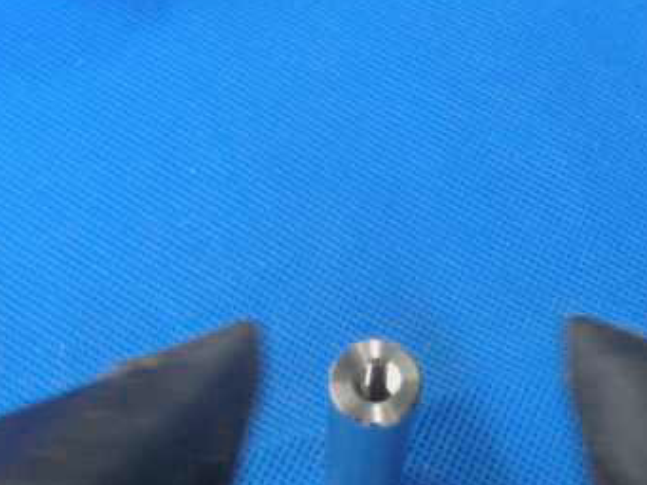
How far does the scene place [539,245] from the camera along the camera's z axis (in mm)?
218

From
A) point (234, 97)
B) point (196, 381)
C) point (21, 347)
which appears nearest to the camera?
point (196, 381)

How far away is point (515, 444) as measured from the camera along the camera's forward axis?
0.199 metres

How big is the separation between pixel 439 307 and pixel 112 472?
0.109 m

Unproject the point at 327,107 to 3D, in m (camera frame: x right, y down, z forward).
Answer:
(0.001, -0.025, 0.234)

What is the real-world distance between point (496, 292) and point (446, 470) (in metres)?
0.035

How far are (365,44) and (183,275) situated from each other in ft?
0.201

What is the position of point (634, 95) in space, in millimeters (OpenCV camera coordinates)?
(60, -29, 237)

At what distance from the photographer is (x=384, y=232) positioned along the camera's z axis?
22.0 centimetres

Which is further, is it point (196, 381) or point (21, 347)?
point (21, 347)

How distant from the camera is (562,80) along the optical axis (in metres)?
0.238

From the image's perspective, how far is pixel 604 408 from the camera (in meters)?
0.147

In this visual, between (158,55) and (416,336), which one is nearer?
(416,336)

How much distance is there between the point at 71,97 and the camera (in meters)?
0.234

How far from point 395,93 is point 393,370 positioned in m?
0.094

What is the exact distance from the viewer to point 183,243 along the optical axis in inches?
8.57

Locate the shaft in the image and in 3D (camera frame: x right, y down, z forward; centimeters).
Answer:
(370, 434), at (0.6, 2.4, 15.3)

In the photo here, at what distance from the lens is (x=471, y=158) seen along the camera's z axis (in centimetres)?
22.8
